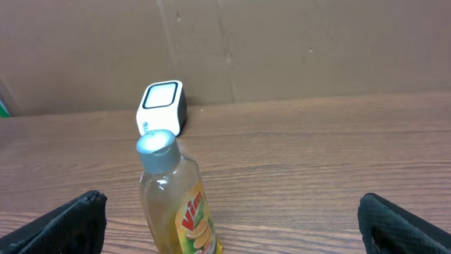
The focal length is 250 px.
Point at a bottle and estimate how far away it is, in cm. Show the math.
Position in the image: (176, 209)
Endpoints: (142, 205), (202, 187)
Size in the image = sqrt((202 - 142)**2 + (205 - 187)**2) = 63 px
Physical size ~ 5.1 cm
Depth = focal length * physical size / size in the image = 250 * 5.1 / 63 = 20.2 cm
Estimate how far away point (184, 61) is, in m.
0.642
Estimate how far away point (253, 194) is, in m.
0.355
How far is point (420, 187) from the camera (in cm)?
32.1
